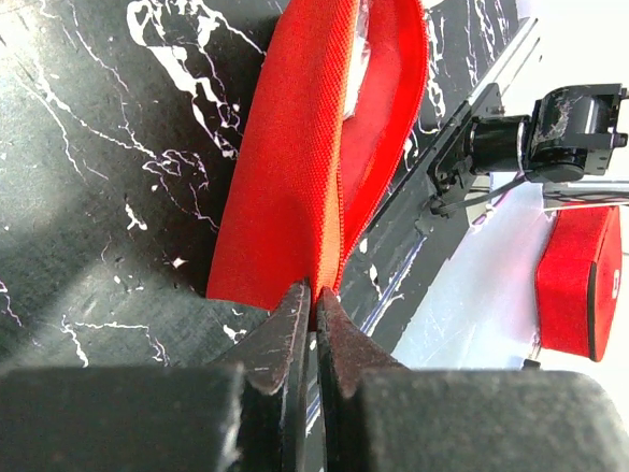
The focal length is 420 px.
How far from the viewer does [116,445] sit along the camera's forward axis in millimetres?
30

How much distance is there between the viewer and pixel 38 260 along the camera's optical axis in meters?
0.184

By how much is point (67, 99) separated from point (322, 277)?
144 mm

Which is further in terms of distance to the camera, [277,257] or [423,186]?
[423,186]

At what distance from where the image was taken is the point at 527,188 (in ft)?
2.225

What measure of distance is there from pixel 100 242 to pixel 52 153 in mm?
45

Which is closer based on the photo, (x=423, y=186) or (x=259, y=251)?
(x=259, y=251)

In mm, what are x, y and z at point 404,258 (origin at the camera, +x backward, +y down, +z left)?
(-414, 22, -89)

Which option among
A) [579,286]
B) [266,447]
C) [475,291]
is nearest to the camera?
[266,447]

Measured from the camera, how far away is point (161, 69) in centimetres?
21.9

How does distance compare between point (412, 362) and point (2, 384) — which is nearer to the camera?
point (2, 384)

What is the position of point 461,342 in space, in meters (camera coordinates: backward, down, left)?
(-0.536, 0.137, -0.189)

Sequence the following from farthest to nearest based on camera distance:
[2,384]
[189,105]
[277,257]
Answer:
1. [189,105]
2. [277,257]
3. [2,384]

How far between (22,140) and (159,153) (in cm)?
6.2

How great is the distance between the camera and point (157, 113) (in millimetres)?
219

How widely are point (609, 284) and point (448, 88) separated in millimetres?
577

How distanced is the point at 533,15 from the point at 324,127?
65.8 cm

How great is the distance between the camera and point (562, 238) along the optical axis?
768mm

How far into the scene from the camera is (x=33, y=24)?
0.177 meters

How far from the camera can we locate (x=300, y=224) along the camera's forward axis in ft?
0.476

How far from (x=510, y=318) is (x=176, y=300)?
0.592m

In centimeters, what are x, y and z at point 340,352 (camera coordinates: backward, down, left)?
(-8.6, 2.4, -0.5)

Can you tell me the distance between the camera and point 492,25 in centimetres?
52.4
